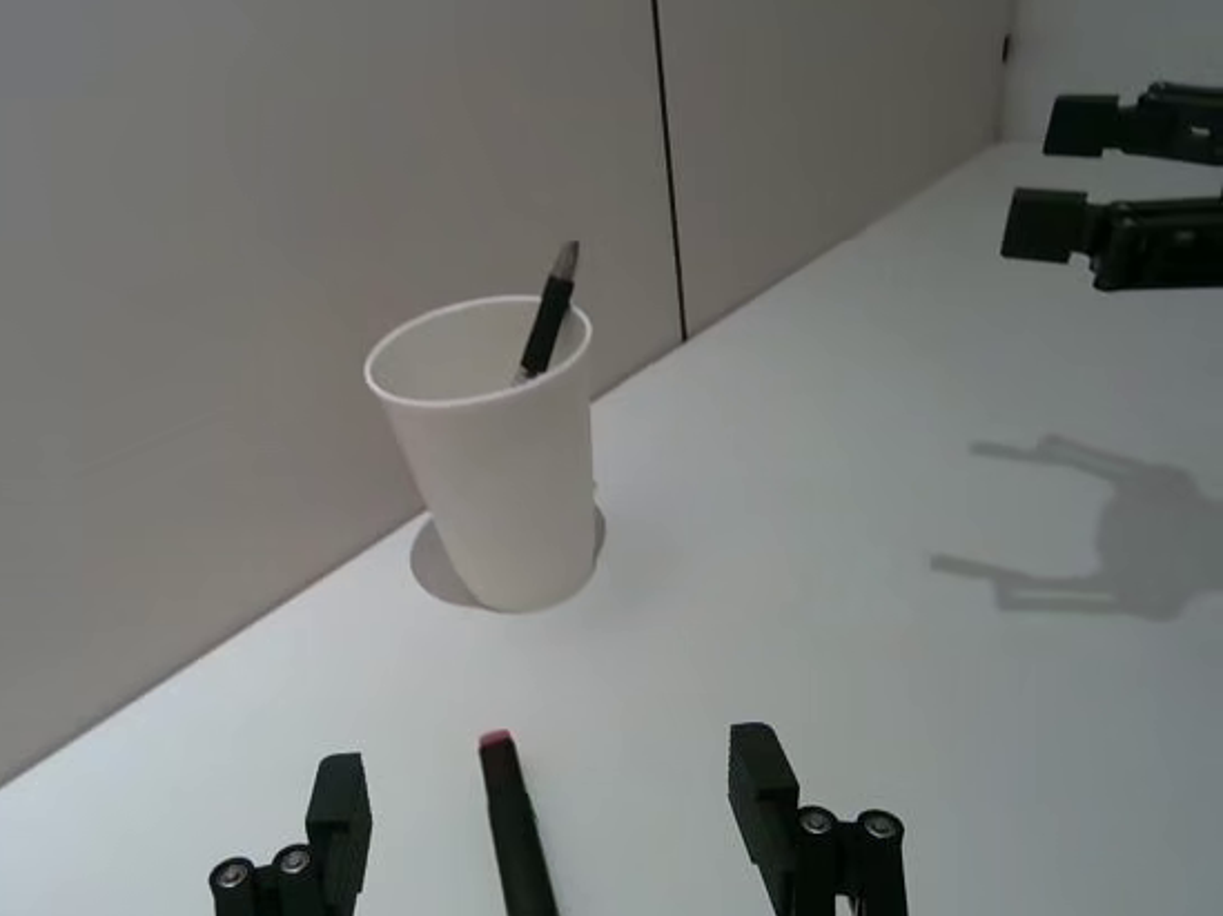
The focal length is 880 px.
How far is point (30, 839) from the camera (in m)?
0.308
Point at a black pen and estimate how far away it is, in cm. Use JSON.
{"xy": [533, 355], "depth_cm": 35.2}
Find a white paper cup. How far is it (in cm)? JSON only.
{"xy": [497, 451], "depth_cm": 32.1}
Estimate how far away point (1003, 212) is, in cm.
65.8
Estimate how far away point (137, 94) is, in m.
0.307
